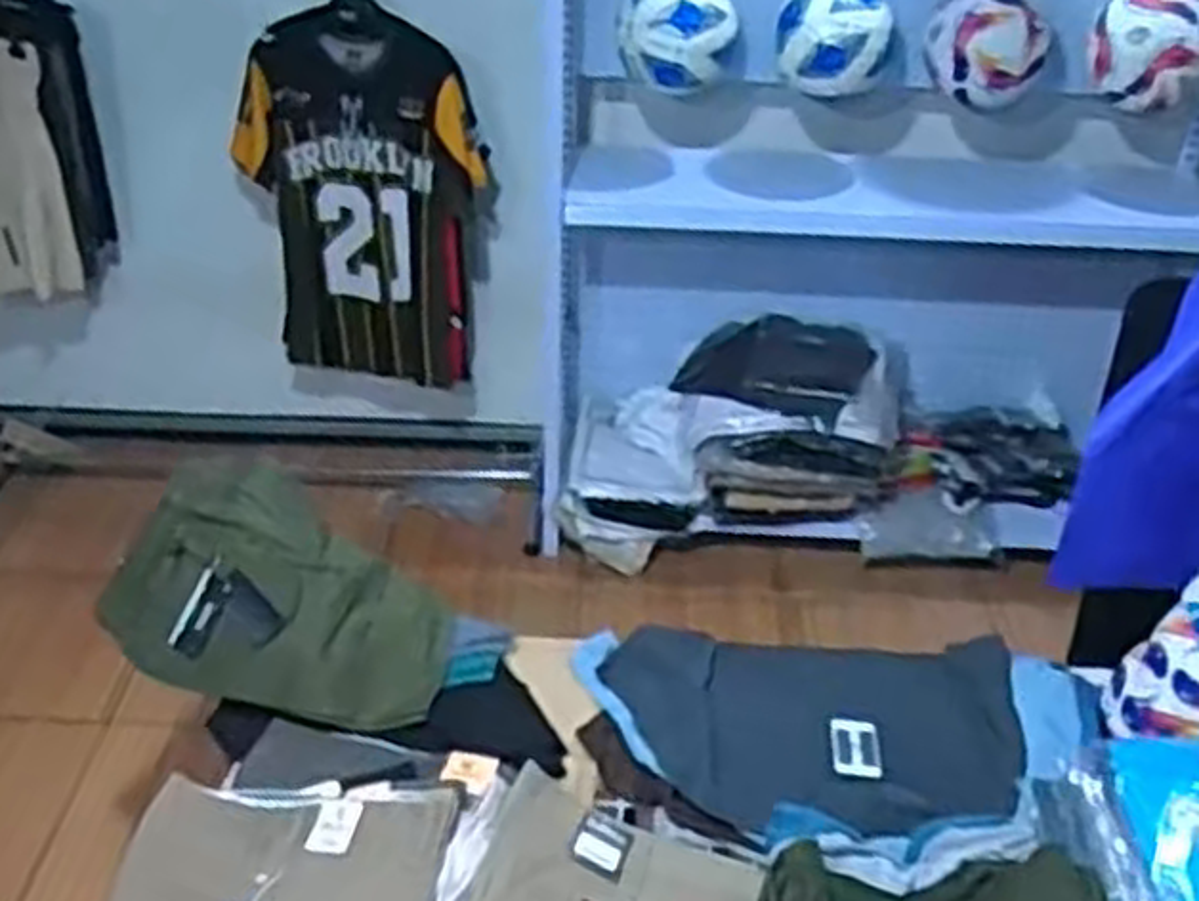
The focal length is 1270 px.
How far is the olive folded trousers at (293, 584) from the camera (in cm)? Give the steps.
Edges: (141, 529), (432, 704)
True size ≈ 41.1 cm
Size in the image = √((432 - 141)² + (704 - 529)²) = 340 px
Distance from the camera = focal length × true size / size in the image = 1270 × 41.1 / 340 = 153.5 cm
